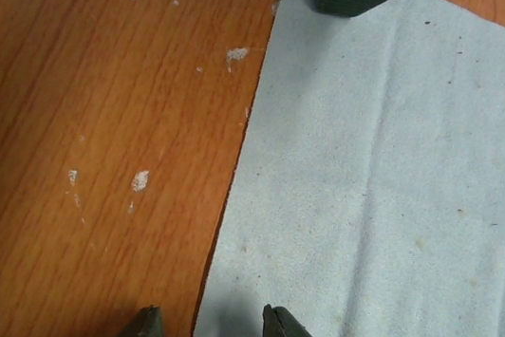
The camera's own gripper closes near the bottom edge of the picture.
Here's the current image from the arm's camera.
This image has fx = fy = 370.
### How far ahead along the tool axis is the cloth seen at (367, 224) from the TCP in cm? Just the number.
2.5

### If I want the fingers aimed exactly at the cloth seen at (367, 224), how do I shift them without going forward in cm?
right by 4.6, up by 1.7

